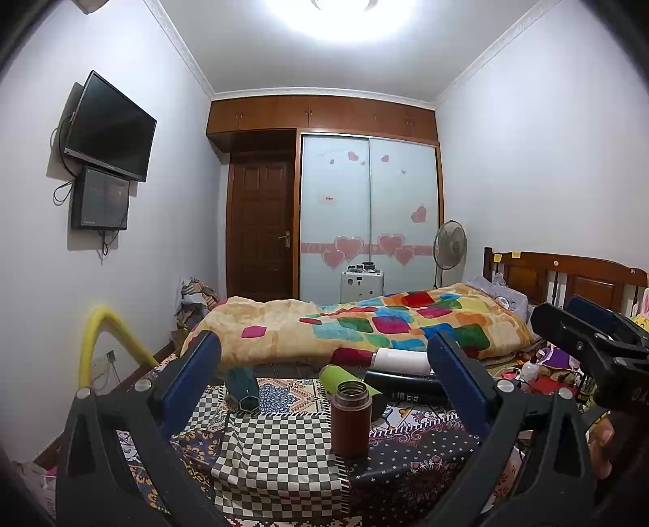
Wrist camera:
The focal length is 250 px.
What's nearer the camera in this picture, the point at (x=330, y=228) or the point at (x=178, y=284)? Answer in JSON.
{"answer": "point at (x=178, y=284)"}
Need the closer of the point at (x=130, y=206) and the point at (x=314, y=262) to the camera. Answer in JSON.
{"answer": "point at (x=130, y=206)"}
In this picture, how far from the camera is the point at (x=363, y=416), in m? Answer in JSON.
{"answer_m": 0.29}
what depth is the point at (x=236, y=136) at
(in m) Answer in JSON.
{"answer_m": 2.41}
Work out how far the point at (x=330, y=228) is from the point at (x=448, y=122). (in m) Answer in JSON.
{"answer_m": 1.74}
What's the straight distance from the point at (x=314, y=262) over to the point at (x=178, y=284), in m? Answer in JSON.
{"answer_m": 1.32}
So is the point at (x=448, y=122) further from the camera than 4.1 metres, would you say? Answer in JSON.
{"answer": false}
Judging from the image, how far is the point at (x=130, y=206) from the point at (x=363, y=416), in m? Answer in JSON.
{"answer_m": 1.64}
